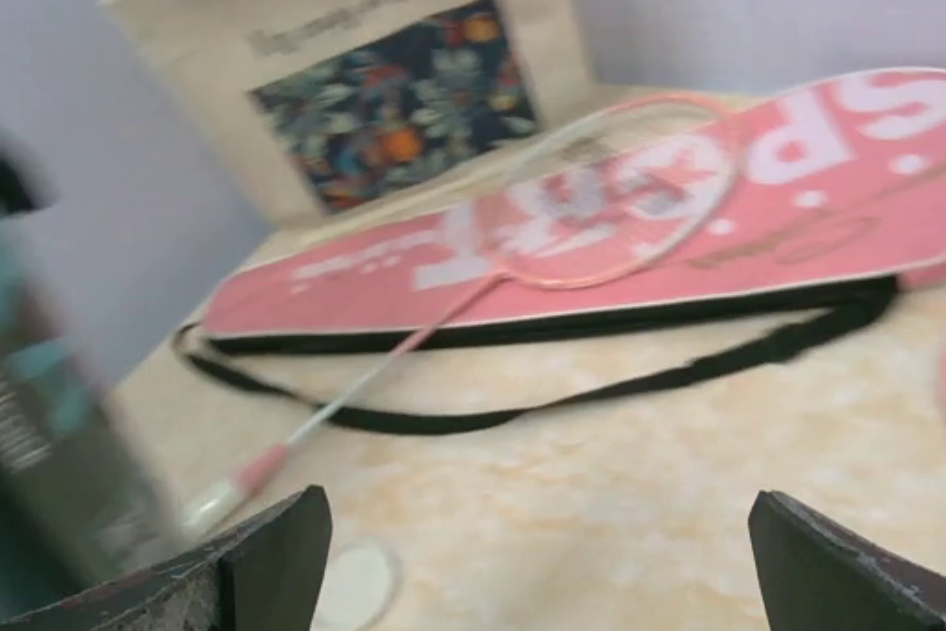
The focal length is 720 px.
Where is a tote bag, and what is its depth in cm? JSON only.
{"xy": [338, 55], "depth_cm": 60.1}
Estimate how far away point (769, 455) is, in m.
0.437
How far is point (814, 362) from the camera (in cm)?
46.7
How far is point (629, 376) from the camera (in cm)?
50.5
